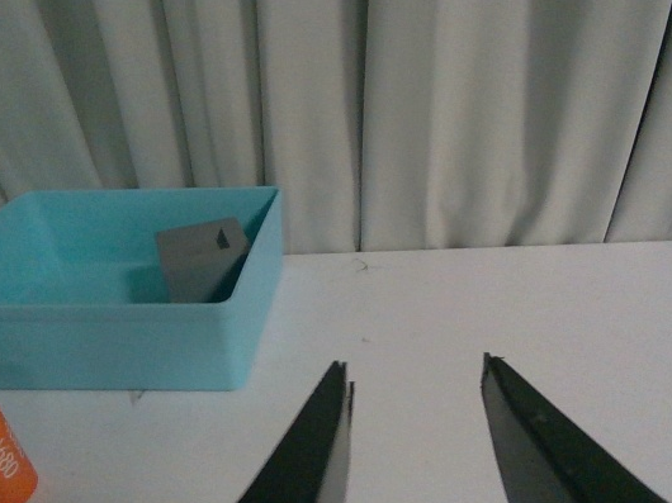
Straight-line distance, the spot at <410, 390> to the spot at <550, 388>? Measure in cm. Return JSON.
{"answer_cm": 12.6}
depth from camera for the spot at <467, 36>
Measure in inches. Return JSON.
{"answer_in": 20.2}
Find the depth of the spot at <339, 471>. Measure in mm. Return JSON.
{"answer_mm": 87}
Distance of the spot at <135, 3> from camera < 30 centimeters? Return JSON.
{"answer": false}
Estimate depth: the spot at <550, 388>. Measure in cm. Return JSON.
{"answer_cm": 44.4}
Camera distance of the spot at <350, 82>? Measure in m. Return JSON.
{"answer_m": 0.547}
